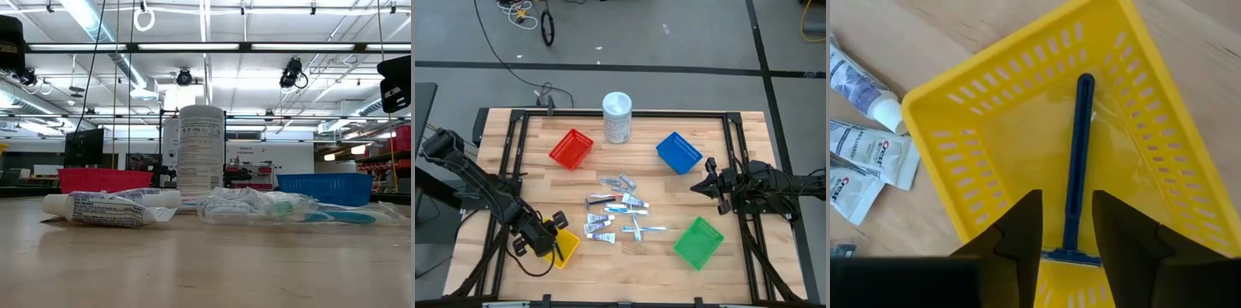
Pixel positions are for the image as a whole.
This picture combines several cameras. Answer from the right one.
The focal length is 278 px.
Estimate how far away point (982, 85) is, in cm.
14.2
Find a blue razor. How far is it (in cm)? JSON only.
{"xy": [1077, 155], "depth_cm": 16.8}
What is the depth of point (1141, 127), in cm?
15.6
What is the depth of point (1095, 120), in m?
0.172
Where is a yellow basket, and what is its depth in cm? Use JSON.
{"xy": [939, 94], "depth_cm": 13.3}
